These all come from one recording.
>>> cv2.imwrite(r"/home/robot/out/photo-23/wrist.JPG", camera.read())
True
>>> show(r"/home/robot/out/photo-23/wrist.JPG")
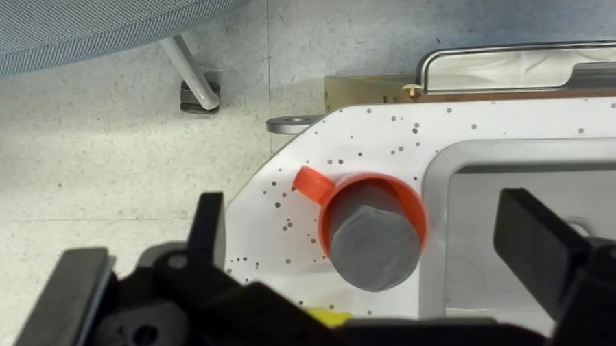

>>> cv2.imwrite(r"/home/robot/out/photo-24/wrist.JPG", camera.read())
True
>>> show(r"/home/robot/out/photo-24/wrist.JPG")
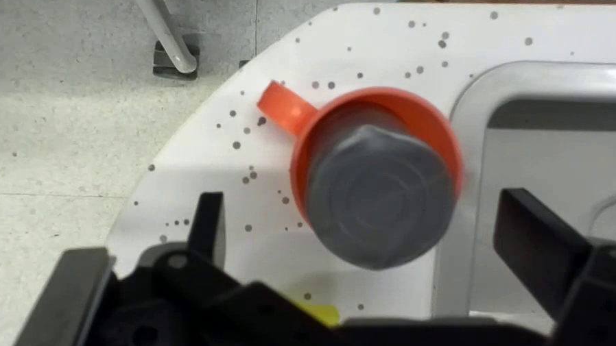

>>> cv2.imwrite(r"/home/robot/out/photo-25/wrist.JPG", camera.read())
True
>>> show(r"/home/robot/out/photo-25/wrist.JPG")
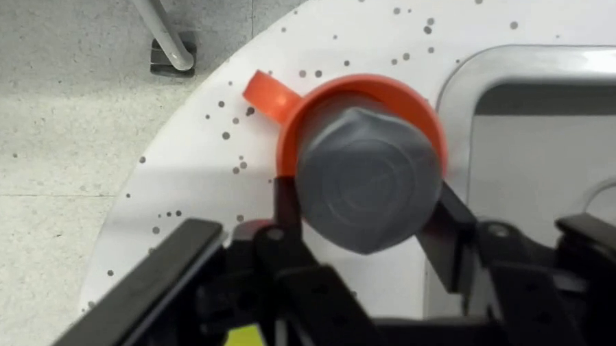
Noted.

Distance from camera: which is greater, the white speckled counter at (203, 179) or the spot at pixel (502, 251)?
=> the white speckled counter at (203, 179)
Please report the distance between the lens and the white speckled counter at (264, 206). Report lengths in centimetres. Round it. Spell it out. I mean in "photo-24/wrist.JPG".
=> twenty-two centimetres
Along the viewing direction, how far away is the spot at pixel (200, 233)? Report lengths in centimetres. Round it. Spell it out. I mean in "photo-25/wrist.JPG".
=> twelve centimetres
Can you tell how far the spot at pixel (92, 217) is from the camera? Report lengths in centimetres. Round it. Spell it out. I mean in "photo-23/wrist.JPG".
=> eighty-eight centimetres
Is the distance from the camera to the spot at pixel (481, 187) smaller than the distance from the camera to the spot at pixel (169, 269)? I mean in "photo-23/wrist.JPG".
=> no
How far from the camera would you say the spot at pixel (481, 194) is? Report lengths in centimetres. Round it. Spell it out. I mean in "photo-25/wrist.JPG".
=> twenty-eight centimetres
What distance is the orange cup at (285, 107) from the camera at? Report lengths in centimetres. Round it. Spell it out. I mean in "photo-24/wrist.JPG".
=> eighteen centimetres
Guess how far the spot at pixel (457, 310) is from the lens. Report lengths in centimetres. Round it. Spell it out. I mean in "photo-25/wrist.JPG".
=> twenty-two centimetres
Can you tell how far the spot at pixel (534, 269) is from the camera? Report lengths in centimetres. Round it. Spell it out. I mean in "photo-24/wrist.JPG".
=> fourteen centimetres
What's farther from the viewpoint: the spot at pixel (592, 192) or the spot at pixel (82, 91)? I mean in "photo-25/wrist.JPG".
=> the spot at pixel (82, 91)
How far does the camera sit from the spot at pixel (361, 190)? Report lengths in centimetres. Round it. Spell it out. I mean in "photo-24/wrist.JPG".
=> fourteen centimetres
